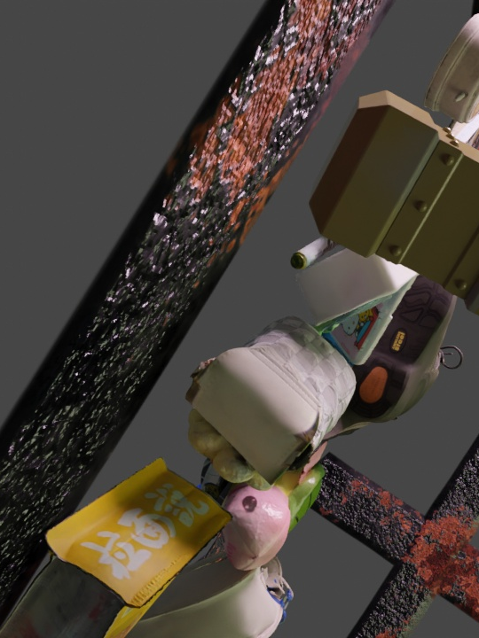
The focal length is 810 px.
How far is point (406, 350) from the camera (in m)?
0.936
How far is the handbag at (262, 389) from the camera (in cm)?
70.7
